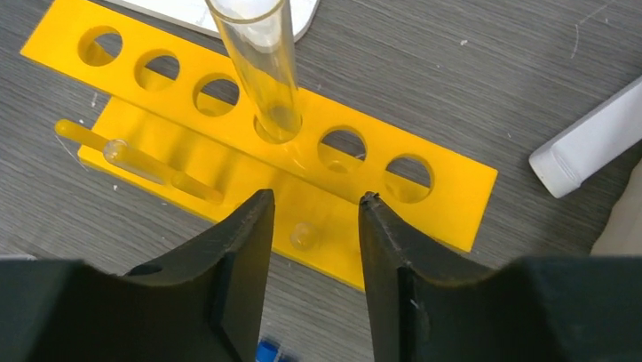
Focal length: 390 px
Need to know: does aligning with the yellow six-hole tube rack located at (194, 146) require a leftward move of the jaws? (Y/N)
Y.
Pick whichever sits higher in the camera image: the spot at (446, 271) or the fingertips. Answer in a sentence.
In the camera image, the fingertips appear higher than the spot at (446, 271).
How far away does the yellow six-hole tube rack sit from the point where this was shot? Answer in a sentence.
The depth is 250 millimeters.
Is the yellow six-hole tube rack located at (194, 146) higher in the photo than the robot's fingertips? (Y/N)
Y.
